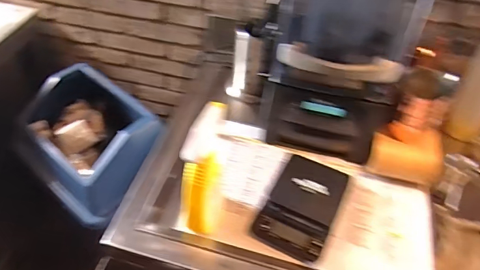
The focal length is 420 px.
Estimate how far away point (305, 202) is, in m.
0.73
